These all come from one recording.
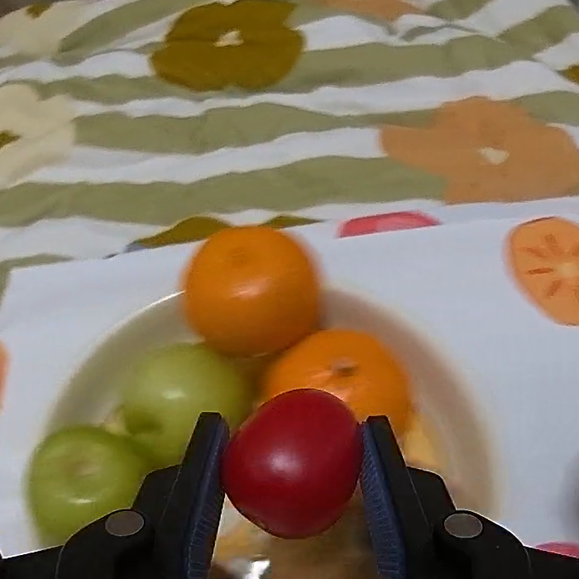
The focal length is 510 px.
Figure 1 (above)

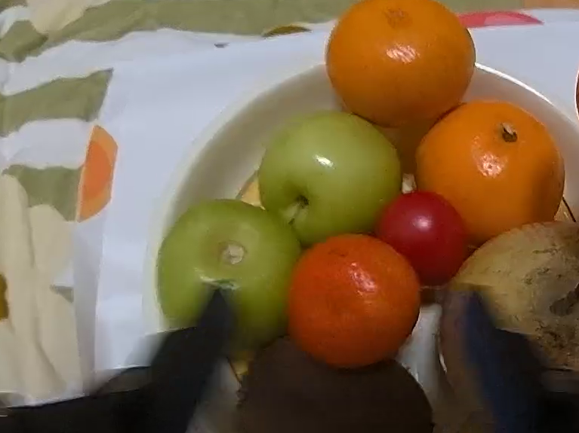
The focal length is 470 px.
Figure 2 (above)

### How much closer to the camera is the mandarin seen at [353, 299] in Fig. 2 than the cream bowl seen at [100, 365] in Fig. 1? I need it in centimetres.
9.8 centimeters

